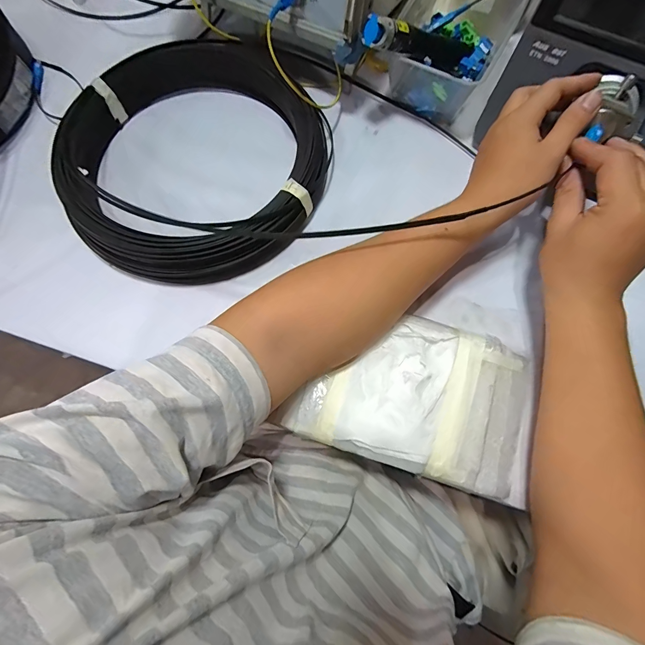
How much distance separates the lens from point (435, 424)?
11.71 inches

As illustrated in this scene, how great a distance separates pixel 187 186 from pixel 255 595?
1.361 ft

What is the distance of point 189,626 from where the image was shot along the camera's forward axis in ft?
0.573

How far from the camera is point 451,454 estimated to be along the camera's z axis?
0.297 m

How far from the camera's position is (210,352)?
237 mm

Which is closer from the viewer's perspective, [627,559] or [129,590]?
[129,590]

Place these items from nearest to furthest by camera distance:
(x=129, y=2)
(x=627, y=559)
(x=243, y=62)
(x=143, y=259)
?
(x=627, y=559) → (x=143, y=259) → (x=243, y=62) → (x=129, y=2)

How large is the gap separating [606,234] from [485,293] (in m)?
0.123

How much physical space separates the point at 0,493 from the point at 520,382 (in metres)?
0.387

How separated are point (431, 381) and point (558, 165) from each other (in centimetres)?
21.8

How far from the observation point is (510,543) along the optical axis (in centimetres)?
39.5

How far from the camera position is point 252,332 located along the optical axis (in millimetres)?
265

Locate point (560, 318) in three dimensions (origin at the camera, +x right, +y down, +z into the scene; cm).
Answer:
(20.4, -0.4, 28.7)

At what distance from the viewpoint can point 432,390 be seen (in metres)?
0.302

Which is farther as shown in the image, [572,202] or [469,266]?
[469,266]

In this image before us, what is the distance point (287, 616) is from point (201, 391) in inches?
6.25

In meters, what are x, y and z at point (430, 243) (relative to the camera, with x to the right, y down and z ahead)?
(0.094, -0.069, 0.294)

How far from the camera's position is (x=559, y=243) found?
0.287 metres

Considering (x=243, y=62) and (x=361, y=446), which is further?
(x=243, y=62)

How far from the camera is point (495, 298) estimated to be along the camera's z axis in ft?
1.201

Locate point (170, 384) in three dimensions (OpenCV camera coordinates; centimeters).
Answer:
(-9.9, 4.0, 21.8)

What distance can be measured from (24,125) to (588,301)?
0.669 m

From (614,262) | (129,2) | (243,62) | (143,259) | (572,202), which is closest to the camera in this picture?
(614,262)
